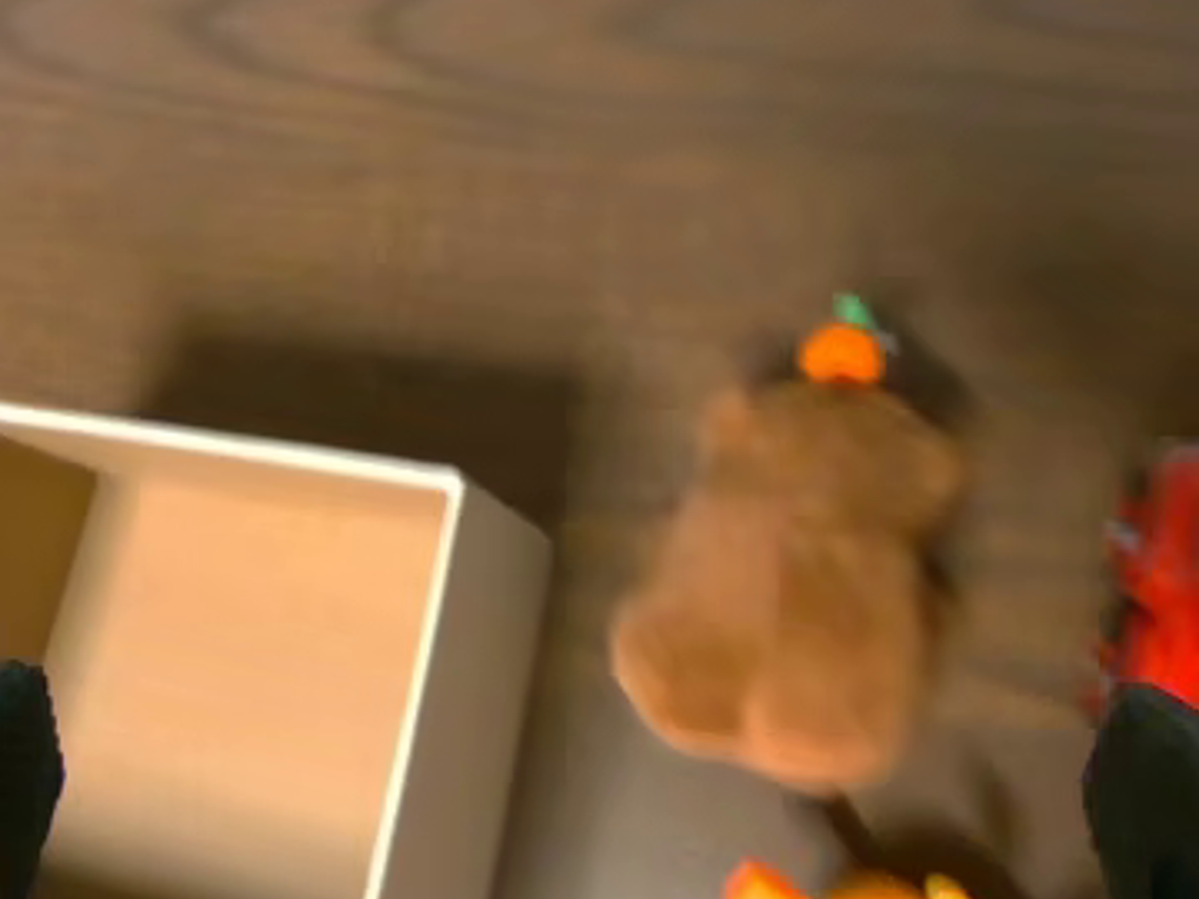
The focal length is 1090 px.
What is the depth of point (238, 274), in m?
0.425
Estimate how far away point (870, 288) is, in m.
0.362
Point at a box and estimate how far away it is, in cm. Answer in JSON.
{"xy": [268, 597], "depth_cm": 37.8}
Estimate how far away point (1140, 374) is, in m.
0.333
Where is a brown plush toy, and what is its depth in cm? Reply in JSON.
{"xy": [771, 630], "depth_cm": 27.2}
